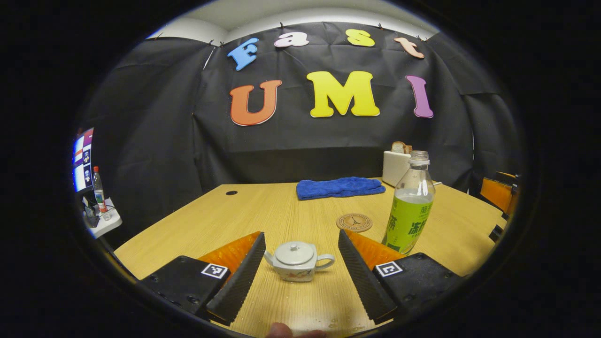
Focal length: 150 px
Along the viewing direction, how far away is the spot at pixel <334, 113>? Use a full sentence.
The camera is separated from the spot at pixel <334, 113> by 65.0 centimeters.

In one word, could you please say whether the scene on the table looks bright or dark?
Bright

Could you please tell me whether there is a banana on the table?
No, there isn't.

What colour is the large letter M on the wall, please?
The large letter M is yellow.

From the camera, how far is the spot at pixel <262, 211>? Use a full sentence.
The image puts the spot at pixel <262, 211> at a depth of 42.6 centimeters.

